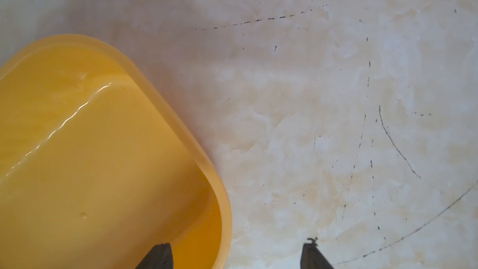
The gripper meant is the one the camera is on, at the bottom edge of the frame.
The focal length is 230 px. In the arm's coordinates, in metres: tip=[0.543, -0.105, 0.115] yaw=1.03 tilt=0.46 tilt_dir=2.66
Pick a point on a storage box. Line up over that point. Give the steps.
Storage box: pixel (225, 202)
Spot straight below the gripper: (232, 225)
Offset right in the image ≈ -0.004 m
Offset up in the image ≈ 0.012 m
Image right, in the arm's axes = (cos(yaw), sin(yaw)) = (cos(1.03), sin(1.03)) = (0.515, 0.857)
Image up, in the arm's axes = (-sin(yaw), cos(yaw)) = (-0.857, 0.515)
Move = offset right · image right + offset up · image up = -0.004 · (0.515, 0.857) + 0.012 · (-0.857, 0.515) = (-0.012, 0.003) m
Goal = tip + move = (0.543, -0.105) + (-0.012, 0.003) = (0.531, -0.102) m
Length of the move = √((-0.012)² + 0.003²) = 0.012 m
Already lined up (within 0.02 m)? 0.012 < 0.02, so yes
